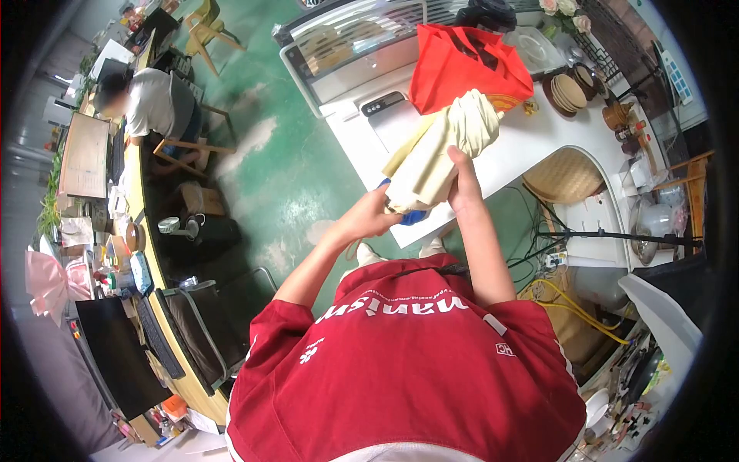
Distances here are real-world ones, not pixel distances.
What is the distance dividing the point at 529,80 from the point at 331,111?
555 mm

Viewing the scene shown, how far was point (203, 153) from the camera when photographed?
1339mm

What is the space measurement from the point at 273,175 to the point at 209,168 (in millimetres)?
539

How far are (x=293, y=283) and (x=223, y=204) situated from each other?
53.53 inches

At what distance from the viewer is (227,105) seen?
1.477 meters

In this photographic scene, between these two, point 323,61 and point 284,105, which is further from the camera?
point 284,105

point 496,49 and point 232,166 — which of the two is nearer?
point 496,49

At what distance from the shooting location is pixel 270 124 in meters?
1.412

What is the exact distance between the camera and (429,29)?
0.398 metres

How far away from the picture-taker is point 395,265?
1.592ft

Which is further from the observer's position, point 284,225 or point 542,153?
point 284,225

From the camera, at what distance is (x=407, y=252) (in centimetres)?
127.5

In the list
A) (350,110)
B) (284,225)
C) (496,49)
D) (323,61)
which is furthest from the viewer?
(284,225)

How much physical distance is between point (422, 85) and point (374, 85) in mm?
187

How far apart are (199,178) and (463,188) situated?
5.315ft

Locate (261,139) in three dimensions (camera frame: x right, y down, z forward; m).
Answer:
(-0.662, -0.515, 1.402)

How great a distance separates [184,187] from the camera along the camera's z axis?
1.158 metres

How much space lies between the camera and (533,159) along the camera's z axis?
1.858 ft

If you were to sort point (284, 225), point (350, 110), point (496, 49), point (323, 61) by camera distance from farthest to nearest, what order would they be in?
1. point (284, 225)
2. point (350, 110)
3. point (323, 61)
4. point (496, 49)

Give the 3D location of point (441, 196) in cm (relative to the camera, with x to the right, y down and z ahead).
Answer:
(12.0, -3.2, 33.9)

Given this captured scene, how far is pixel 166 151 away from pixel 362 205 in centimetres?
138.6

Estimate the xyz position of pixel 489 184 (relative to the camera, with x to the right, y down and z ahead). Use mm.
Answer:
(359, -94, 589)

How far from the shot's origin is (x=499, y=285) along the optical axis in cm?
31.9
